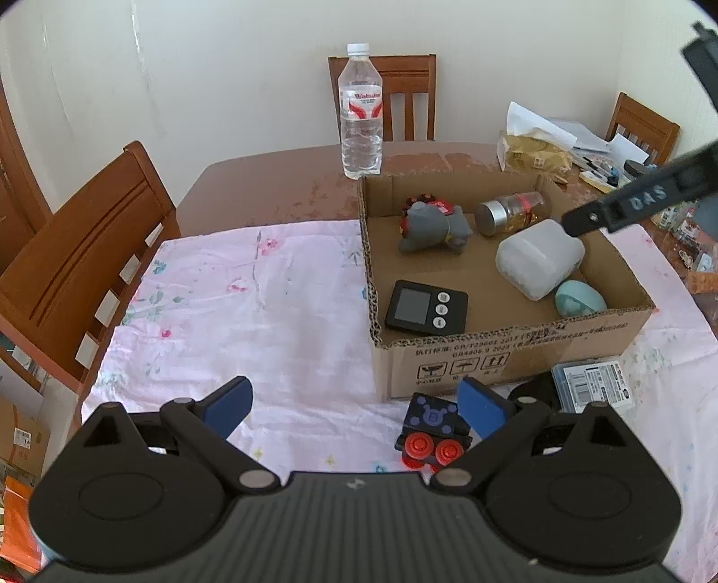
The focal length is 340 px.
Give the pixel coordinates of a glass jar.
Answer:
(512, 210)

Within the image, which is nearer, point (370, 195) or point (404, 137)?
point (370, 195)

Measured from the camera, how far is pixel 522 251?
283 mm

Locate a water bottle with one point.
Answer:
(361, 112)

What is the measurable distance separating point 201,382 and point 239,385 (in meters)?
0.17

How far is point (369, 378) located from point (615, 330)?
0.699 feet

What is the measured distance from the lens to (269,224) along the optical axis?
0.44 m

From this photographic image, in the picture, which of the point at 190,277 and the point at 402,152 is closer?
the point at 190,277

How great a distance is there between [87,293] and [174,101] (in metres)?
1.08

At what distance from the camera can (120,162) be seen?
0.41 meters

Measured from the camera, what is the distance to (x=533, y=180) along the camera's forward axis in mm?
376

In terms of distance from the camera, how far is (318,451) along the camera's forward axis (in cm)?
22.9

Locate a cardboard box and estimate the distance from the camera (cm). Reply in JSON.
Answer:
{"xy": [515, 350], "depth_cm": 21.4}

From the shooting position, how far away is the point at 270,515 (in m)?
0.05

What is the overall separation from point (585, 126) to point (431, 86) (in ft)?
2.65

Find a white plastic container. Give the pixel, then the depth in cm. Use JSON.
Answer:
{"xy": [538, 258], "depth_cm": 27.2}

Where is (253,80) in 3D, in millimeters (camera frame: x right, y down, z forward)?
(-382, -825, 1010)

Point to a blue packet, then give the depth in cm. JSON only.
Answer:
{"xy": [592, 385], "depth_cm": 22.2}

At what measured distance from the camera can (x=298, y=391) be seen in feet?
0.86

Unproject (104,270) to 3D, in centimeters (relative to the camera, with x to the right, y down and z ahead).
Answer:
(-38.0, -4.7, 40.2)

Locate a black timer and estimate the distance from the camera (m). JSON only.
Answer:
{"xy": [426, 307], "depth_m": 0.286}

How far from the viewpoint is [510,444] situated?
0.07 metres

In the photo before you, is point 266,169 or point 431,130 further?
point 431,130
